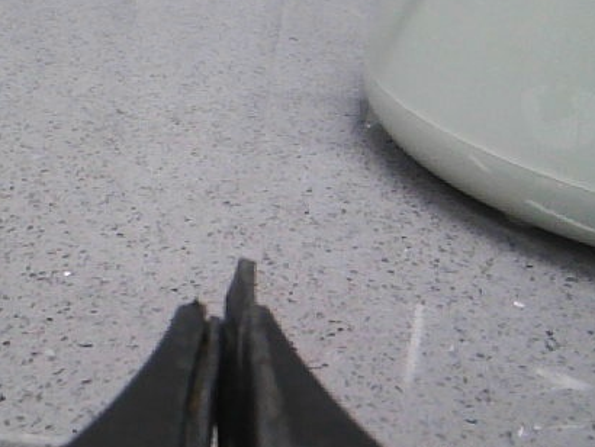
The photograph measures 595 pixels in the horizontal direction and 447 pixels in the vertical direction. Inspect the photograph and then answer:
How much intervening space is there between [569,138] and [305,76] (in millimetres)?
207

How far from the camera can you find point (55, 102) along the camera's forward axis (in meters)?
0.352

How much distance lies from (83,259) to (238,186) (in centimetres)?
8.5

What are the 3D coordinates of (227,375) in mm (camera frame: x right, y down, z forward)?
(-11, 23, 110)

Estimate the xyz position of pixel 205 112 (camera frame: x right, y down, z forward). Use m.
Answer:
(-0.048, -0.059, 0.370)

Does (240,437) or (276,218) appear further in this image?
(276,218)

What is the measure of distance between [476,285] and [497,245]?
33mm

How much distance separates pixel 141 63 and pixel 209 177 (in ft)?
0.479

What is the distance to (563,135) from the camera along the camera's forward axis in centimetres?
26.9

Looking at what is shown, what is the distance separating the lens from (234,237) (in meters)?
0.271

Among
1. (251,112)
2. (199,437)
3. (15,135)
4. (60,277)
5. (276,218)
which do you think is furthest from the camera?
(251,112)

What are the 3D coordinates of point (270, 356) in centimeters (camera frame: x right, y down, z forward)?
(-0.4, 1.7, 9.3)

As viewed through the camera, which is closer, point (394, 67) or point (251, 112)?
point (394, 67)

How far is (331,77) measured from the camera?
448mm

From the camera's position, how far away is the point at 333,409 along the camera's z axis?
0.263 feet

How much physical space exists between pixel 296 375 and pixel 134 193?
21.1 centimetres

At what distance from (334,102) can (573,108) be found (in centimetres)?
16.8

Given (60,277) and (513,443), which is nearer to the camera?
(513,443)

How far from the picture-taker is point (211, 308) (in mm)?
232

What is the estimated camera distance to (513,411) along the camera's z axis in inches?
8.53

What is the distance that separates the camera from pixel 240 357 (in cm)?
10.4

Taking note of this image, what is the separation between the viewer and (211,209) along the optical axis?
0.937 ft

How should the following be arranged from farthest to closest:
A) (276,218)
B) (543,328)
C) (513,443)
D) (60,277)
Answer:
(276,218), (543,328), (60,277), (513,443)
